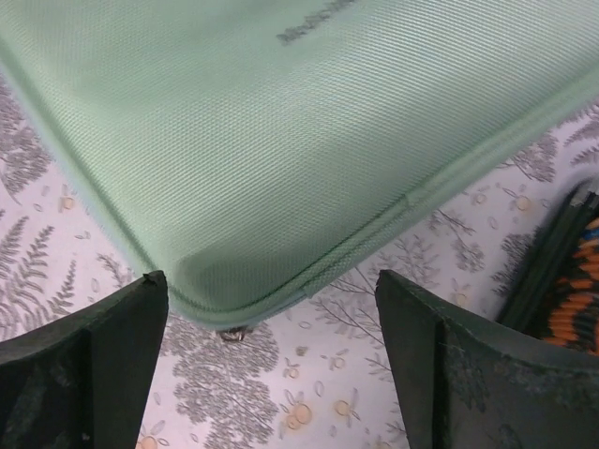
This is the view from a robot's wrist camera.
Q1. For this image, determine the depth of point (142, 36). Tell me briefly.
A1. Point (142, 36) is at a depth of 0.172 m.

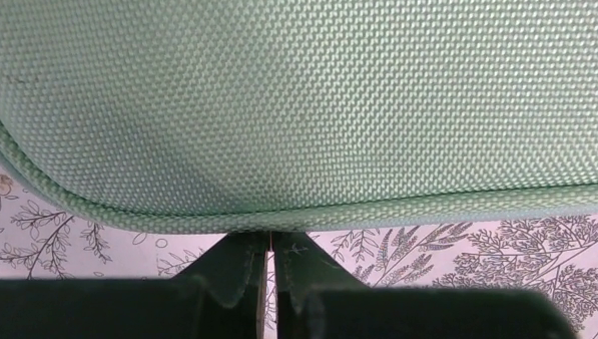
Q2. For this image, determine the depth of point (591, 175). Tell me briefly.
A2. Point (591, 175) is at a depth of 0.102 m.

